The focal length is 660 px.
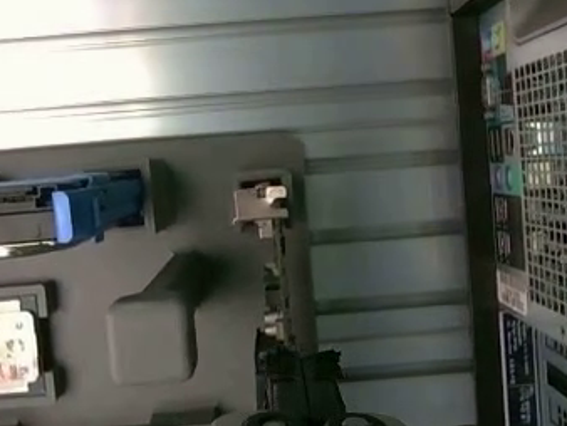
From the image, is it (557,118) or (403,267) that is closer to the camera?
(557,118)

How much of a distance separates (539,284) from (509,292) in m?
0.04

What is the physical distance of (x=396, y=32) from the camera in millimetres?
365

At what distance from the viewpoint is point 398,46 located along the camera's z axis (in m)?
0.37

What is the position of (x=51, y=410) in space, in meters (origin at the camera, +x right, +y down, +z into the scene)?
(-0.130, 0.110, 0.369)

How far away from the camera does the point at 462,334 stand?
1.246ft

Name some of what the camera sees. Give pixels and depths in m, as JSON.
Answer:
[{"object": "silver bracket", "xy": [260, 202], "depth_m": 0.246}]

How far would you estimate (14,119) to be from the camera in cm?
36.3

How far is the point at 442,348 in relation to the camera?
0.38 metres

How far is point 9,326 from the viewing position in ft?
1.15

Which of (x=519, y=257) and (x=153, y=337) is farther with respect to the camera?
(x=519, y=257)

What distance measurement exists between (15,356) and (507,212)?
0.27 m

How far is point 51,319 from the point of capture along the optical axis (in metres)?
0.36

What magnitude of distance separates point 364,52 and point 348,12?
24 mm

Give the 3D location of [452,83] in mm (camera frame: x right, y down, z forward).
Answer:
(94, -73, 367)

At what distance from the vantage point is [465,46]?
0.35m

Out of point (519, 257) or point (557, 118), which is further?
point (519, 257)

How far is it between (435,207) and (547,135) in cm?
9.6
